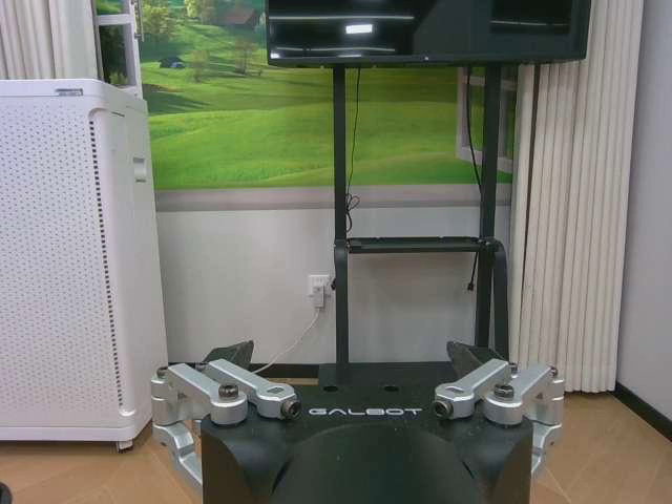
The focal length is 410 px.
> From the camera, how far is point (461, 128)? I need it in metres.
1.498 m
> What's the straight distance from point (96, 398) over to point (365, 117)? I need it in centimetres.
126.2 cm
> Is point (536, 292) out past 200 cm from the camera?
no
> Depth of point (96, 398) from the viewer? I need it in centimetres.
117.1 cm
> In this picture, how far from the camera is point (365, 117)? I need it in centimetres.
150.5 cm
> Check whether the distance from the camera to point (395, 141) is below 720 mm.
no
